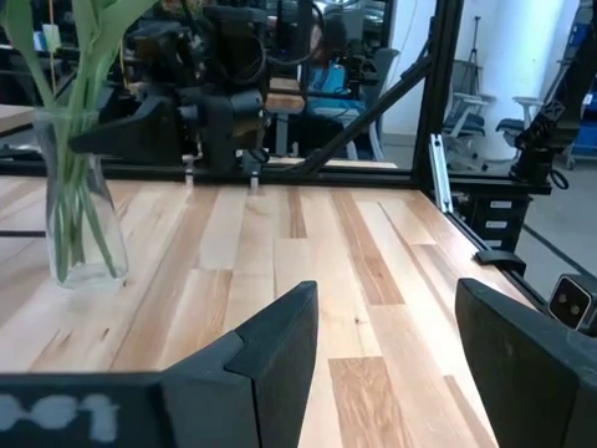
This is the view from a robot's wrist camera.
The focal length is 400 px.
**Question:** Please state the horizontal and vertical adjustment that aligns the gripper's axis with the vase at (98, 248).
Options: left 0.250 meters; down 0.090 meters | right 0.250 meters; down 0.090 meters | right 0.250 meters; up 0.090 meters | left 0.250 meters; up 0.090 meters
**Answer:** left 0.250 meters; down 0.090 meters

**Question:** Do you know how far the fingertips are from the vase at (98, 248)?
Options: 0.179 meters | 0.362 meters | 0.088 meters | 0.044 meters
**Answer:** 0.362 meters

